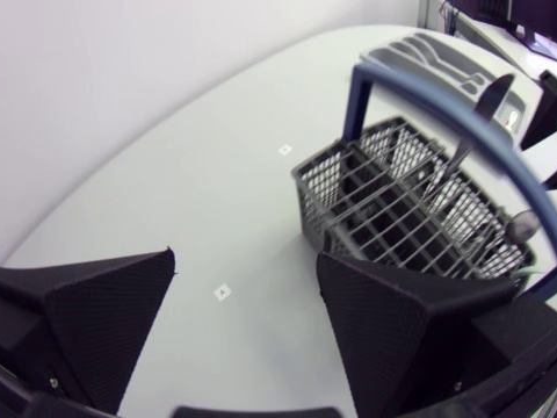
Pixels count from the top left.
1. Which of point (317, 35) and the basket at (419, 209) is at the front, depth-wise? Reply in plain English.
The basket at (419, 209), by the look of it.
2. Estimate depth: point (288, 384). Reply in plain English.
237 millimetres, roughly.
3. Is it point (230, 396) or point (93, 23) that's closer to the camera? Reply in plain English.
I'd say point (230, 396).
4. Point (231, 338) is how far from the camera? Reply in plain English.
Maybe 270 millimetres.
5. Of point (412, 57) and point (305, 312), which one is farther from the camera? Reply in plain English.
Point (412, 57) is more distant.
